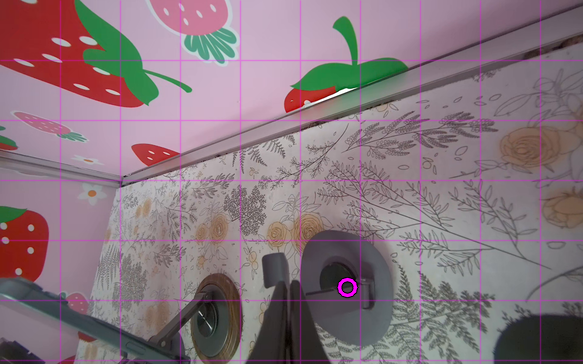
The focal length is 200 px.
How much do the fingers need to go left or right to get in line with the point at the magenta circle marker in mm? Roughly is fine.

About 45 mm to the right, I think.

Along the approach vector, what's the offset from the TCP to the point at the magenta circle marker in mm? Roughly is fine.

The point at the magenta circle marker: 37 mm.

